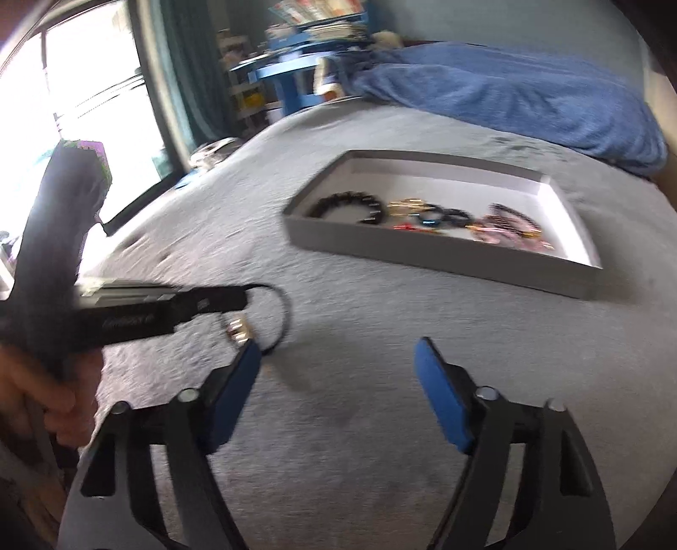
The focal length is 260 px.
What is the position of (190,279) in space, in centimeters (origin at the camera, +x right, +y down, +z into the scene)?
(-15.1, 0.1, 24.2)

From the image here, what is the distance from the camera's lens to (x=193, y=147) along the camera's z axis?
5.054 ft

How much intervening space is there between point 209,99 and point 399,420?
7.161 ft

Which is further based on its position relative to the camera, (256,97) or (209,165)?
(256,97)

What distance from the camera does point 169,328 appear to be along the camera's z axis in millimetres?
105

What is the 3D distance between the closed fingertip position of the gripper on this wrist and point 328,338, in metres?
0.045

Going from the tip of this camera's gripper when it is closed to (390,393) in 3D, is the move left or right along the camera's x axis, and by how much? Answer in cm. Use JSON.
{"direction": "right", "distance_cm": 3.1}

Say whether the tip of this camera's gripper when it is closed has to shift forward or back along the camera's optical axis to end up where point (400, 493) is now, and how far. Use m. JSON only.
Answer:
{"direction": "back", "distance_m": 0.034}

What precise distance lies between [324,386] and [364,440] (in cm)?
4.2

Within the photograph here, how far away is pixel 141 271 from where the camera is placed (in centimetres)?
26.7

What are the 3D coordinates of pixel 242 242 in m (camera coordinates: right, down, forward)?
(-0.102, -0.039, 0.273)

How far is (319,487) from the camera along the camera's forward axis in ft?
0.340

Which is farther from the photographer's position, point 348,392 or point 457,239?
point 457,239

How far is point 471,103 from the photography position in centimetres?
62.5

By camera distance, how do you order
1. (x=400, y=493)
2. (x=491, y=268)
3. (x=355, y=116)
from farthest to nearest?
(x=355, y=116)
(x=491, y=268)
(x=400, y=493)

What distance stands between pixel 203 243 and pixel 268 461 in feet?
0.841

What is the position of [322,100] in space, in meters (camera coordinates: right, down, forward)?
(-0.053, -0.733, 0.892)

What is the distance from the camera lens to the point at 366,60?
85.0 centimetres

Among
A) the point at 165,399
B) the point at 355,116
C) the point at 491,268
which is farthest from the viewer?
the point at 355,116

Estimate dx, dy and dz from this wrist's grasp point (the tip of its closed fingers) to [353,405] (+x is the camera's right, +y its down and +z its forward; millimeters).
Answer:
(9, 37, 8)

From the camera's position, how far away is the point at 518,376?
12.7 cm

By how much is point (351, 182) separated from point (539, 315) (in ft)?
0.915

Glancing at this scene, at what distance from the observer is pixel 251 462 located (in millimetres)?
116

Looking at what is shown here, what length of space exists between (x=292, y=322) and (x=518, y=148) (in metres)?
0.580

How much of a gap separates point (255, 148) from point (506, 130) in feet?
2.478

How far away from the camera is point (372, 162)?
34.2 cm

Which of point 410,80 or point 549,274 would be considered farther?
point 410,80
